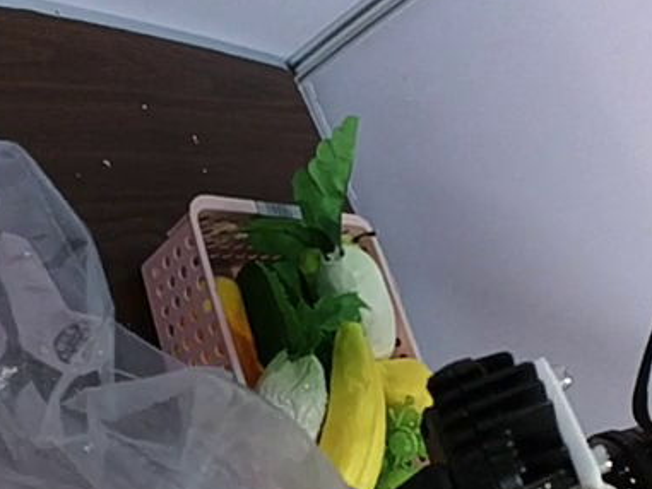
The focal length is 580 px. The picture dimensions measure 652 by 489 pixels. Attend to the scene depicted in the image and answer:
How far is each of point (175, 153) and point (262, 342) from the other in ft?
0.673

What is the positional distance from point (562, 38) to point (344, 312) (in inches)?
18.07

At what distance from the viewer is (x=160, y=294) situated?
39.4 centimetres

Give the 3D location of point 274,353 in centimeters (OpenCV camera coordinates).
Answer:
(-3.5, 7.3, 38.4)

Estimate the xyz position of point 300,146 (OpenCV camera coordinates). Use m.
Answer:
(-0.030, -0.114, 0.663)

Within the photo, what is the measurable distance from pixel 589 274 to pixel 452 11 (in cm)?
35.9

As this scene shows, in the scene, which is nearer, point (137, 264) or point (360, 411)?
point (360, 411)

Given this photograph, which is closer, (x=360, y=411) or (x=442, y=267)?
(x=360, y=411)

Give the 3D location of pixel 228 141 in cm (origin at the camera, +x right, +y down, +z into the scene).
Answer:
(-9.8, -10.4, 56.9)

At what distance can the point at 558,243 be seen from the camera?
0.617 m

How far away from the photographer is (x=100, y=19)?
513 mm

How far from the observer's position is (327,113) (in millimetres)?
770

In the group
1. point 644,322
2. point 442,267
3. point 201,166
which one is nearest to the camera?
point 201,166

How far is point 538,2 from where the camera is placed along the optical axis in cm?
61.0

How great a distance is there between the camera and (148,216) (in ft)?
1.461

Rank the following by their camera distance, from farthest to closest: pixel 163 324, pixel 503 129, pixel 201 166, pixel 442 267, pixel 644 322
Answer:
pixel 442 267
pixel 503 129
pixel 644 322
pixel 201 166
pixel 163 324

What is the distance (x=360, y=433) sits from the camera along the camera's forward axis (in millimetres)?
350

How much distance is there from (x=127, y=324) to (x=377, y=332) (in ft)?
0.618

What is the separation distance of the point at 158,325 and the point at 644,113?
533 millimetres

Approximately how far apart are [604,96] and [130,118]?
49.2 cm

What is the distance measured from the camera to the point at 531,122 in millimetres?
625

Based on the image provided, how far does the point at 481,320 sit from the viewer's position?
0.672 m

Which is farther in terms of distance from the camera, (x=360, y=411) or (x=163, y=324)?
(x=163, y=324)
